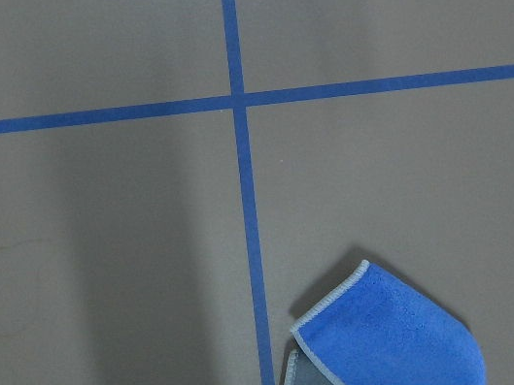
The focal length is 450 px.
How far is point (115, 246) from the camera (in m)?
0.345
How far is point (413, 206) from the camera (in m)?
0.345
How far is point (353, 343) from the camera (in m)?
0.325
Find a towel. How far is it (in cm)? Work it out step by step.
Pixel: (374, 336)
Endpoints: (292, 326), (464, 326)
Span in pixels = 464 - 292 = 172 px
Actual span ≈ 12.9 cm
Depth = focal length · actual span / span in pixels = 450 · 12.9 / 172 = 33.8 cm
